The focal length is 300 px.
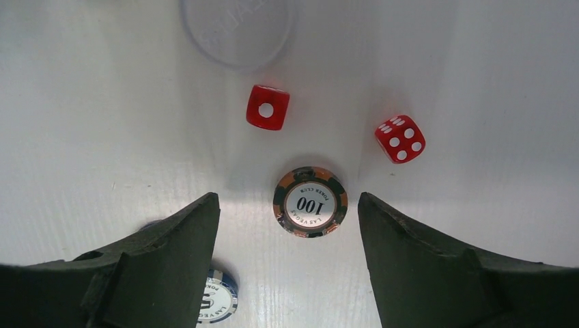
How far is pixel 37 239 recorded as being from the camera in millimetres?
174

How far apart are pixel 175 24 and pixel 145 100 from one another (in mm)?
40

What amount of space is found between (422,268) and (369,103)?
0.09 meters

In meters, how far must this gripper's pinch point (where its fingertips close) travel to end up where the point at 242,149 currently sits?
0.04

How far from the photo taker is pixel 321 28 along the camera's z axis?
0.14 m

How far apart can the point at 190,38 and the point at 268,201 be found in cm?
9.1

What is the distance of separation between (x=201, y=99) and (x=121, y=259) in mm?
96

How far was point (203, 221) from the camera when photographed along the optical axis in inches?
4.73

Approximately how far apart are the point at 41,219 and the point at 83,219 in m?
0.03

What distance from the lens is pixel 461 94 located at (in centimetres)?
14.4

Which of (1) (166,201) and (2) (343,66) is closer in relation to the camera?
(2) (343,66)

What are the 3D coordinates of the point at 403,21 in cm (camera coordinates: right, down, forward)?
(5.1, -6.5, 13.4)

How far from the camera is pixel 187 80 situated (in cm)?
14.4

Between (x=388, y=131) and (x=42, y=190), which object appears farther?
(x=42, y=190)

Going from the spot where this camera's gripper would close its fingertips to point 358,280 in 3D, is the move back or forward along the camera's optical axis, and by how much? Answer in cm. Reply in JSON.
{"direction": "forward", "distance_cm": 3.2}

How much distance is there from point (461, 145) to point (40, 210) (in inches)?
9.32

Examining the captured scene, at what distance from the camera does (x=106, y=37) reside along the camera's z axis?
138mm

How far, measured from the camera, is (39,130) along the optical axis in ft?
0.50

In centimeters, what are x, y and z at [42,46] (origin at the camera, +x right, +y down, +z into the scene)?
(-11.9, -5.6, 13.9)

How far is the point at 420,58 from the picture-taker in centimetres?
13.9

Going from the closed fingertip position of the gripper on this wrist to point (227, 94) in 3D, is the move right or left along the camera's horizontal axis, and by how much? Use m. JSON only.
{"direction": "left", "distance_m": 0.030}

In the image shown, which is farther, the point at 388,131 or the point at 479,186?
the point at 479,186

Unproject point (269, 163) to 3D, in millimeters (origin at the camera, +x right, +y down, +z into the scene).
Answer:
(-12, 0, 157)

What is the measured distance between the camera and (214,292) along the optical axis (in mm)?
175

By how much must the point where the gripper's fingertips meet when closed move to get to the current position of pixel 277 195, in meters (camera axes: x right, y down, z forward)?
(-0.006, 0.000, 0.007)
